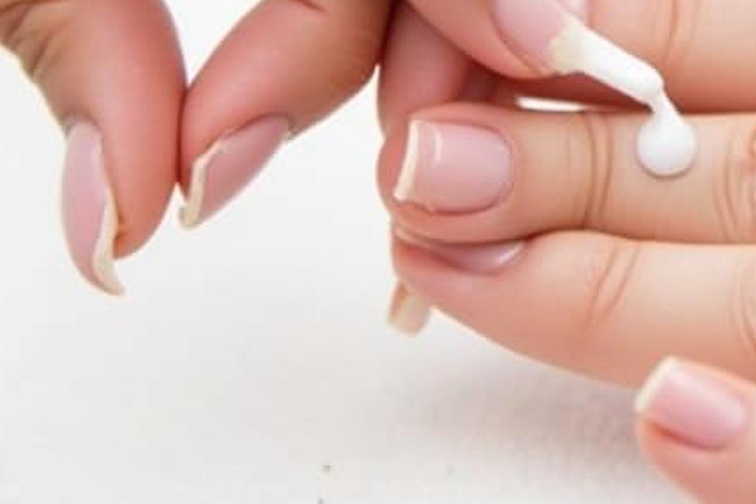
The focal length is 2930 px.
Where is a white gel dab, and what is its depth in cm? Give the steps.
Pixel: (636, 84)
Opposite edges: (566, 25), (691, 161)
Size in the image = √((691 − 566)² + (161 − 25)²) = 185 px
Real size ≈ 1.9 cm
Depth = focal length × real size / size in the image = 2930 × 1.9 / 185 = 30.1 cm
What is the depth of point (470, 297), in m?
0.29
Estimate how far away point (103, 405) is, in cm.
30.1
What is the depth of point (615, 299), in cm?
28.8
